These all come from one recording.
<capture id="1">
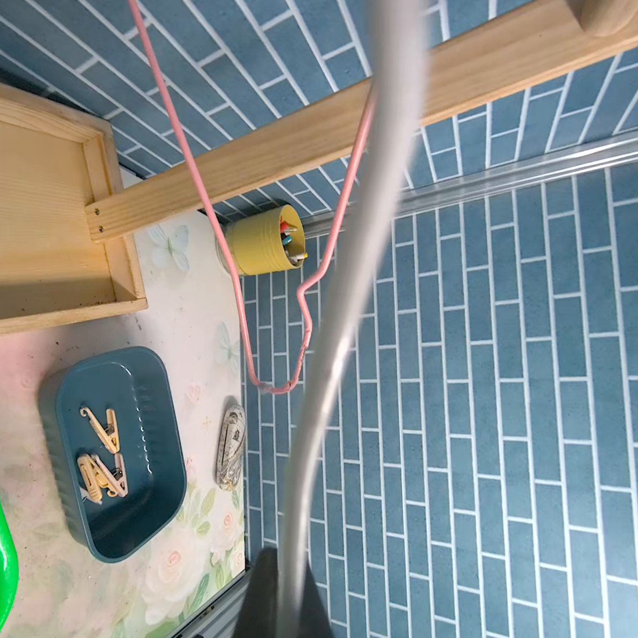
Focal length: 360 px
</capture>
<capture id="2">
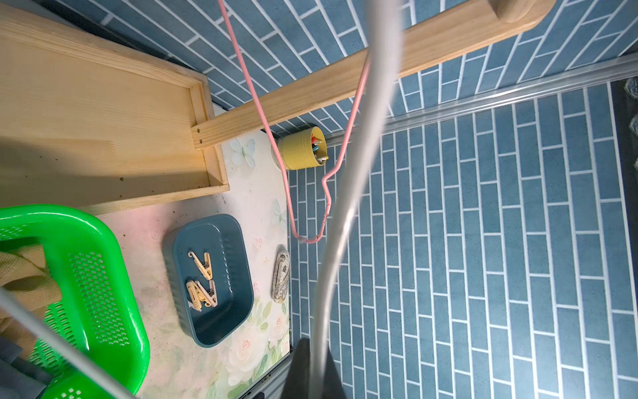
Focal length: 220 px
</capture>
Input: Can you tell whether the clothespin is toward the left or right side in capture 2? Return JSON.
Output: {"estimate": "left"}
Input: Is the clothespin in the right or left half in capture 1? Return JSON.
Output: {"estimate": "left"}
